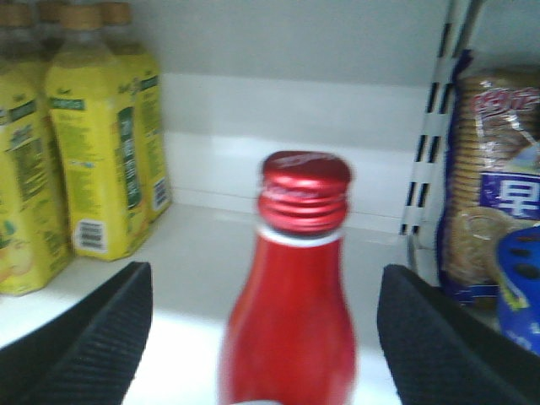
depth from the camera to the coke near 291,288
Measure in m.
0.13
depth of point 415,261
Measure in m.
0.40
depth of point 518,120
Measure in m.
0.31
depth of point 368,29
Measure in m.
0.37
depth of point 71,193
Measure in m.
0.36
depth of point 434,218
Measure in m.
0.42
